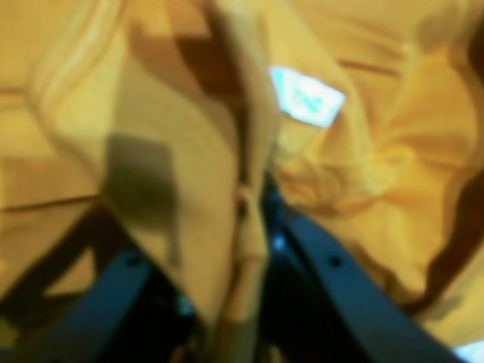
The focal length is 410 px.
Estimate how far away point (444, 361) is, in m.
0.060
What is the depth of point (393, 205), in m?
0.158
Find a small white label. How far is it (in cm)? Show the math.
Pixel: (309, 96)
Endpoints: (292, 116), (311, 76)
Apparent span = √((311 − 292)² + (116 − 76)²) = 44 px
Real span ≈ 1.5 cm
Depth = focal length × real span / apparent span = 410 × 1.5 / 44 = 14.0 cm
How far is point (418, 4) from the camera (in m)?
0.139
